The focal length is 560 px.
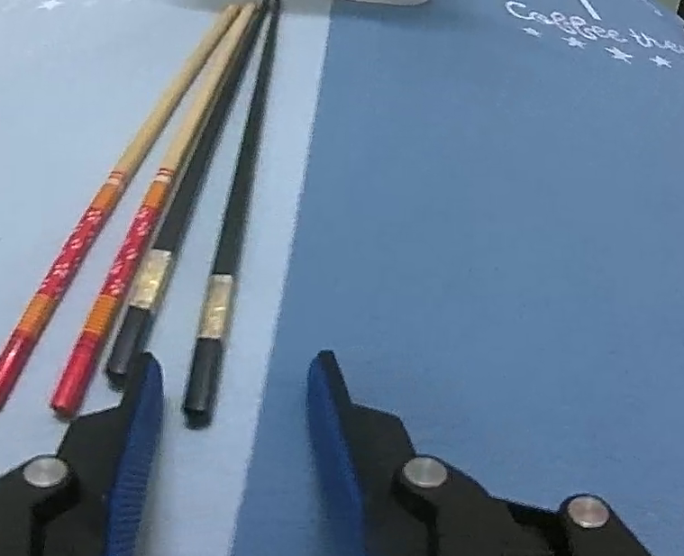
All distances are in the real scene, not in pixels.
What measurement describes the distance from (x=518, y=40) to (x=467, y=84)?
0.07 metres

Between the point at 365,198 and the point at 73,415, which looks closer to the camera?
the point at 73,415

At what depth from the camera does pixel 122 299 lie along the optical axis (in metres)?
0.14

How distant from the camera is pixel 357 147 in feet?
0.63

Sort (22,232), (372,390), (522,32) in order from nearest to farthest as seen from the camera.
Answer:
(372,390) < (22,232) < (522,32)

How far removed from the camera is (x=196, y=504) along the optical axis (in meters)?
0.11

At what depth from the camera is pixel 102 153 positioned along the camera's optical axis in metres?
0.18

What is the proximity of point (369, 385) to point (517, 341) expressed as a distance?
0.04 metres

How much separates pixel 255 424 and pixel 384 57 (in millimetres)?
179

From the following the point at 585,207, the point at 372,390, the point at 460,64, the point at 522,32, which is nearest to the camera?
the point at 372,390

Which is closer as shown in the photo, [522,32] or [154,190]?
[154,190]

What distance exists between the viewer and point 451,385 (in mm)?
134

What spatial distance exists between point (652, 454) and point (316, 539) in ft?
0.29

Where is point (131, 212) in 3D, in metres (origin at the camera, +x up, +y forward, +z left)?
(0.020, 0.163, 0.066)

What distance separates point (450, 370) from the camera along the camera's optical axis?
13.7 cm

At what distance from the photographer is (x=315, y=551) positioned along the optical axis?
0.11m

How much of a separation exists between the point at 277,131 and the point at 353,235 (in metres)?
0.06

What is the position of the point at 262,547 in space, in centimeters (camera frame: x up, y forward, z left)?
(-5.6, 10.5, 1.4)

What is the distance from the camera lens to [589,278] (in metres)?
0.16

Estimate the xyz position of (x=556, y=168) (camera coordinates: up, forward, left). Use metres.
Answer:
(0.039, 0.194, -0.082)

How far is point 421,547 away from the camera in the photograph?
72 mm

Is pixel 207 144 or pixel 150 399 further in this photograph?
pixel 207 144

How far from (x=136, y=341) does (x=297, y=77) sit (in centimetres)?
13.9
